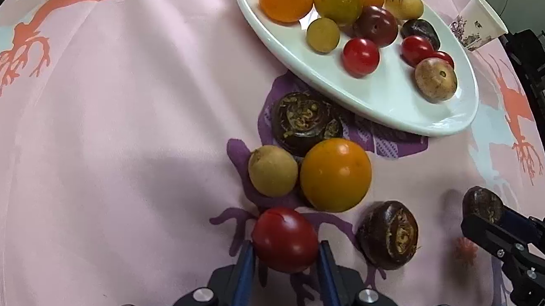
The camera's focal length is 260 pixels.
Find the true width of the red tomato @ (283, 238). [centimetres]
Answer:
About 3.2 centimetres.
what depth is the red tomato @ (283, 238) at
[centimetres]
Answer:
About 11.3 centimetres.
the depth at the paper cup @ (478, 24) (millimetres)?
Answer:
About 227 millimetres.
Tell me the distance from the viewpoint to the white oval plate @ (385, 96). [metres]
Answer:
About 0.189 metres.
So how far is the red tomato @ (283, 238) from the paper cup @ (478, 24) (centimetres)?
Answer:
About 37.8 centimetres.
